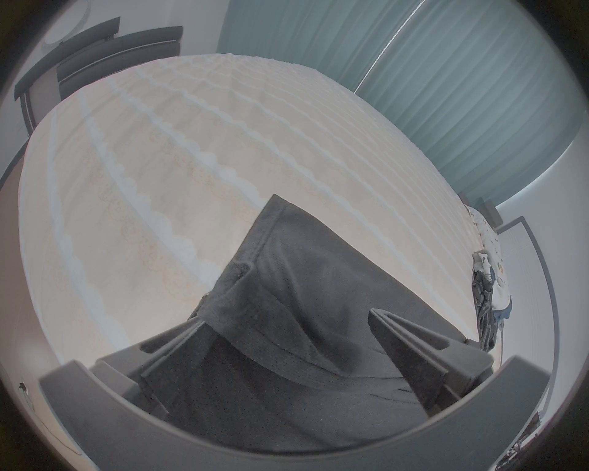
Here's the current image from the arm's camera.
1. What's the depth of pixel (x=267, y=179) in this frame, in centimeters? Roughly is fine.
16 cm.
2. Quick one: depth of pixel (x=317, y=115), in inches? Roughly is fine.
12 in.
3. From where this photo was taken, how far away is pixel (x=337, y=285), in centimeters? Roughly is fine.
13 cm.
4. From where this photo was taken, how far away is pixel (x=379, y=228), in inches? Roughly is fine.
8 in.
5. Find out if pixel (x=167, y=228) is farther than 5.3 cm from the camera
Yes.
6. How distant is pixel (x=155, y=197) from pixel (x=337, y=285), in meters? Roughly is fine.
0.17 m.
